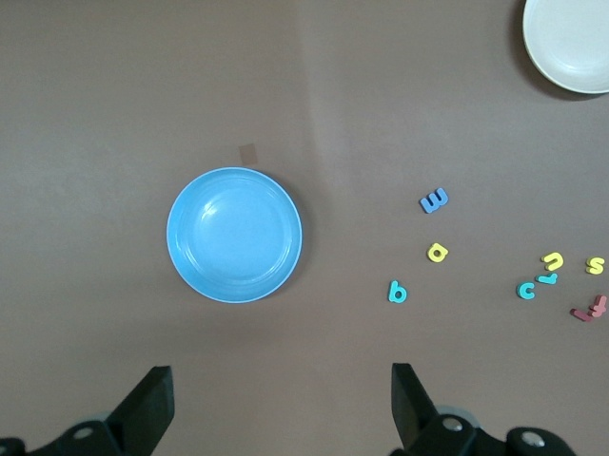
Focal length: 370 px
**Question:** Should the hand be moved left or right to match up with the blue plate at (233, 223)?
**Answer:** Left.

**Question:** From the fingertips, how far forward (along the gripper axis) is the blue plate at (233, 223)? In cm, please.
**Answer:** 39.3 centimeters.

**Question:** Which one, up or down in the camera frame, makes the tool point straight at the blue plate at (233, 223)?
**Answer:** Up.

